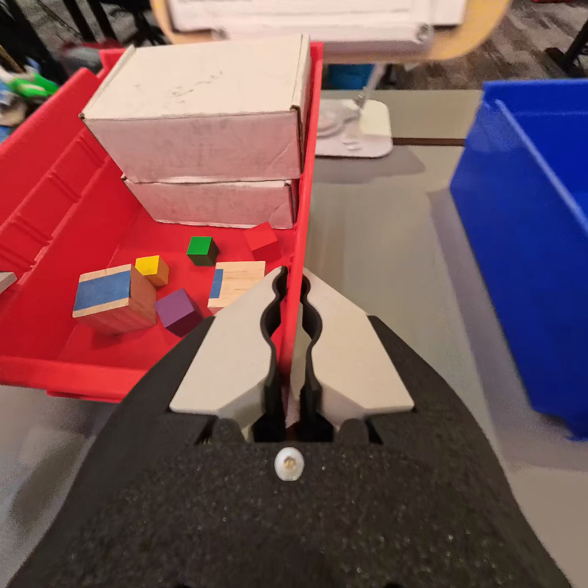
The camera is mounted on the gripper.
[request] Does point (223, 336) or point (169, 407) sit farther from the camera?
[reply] Point (223, 336).
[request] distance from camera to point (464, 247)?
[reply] 26.7 cm.
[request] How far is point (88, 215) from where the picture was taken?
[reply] 22.2 cm.
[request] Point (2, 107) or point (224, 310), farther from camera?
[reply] Point (2, 107).
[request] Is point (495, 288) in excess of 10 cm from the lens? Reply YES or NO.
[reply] YES.
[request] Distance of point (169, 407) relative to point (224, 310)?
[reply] 4.1 cm.
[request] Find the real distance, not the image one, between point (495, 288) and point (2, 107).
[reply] 78.2 cm.
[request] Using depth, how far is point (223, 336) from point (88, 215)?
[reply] 22.7 cm.
